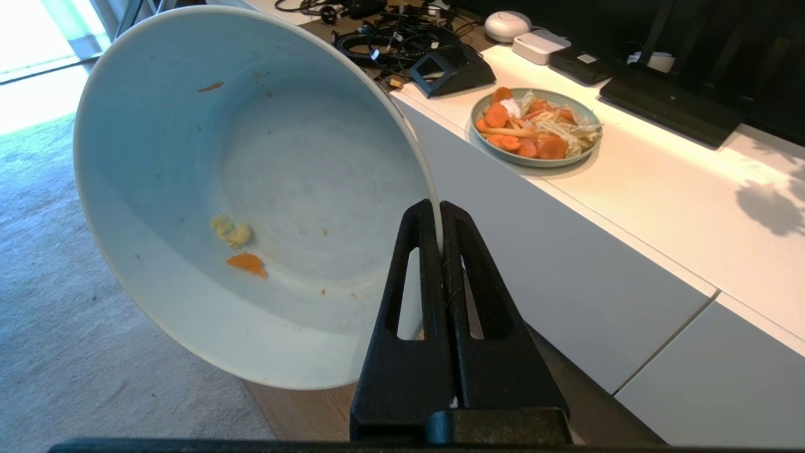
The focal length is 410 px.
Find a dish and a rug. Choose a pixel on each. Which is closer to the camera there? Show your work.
Dish: at (538, 129), depth: about 58.4 cm
Rug: at (102, 379), depth: about 79.9 cm
Comparison: 58.4 < 79.9
Answer: dish
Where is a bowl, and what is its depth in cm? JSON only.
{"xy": [555, 98], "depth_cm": 67.0}
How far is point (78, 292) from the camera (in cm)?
93.7
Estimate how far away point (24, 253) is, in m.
1.021
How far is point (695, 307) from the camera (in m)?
0.465
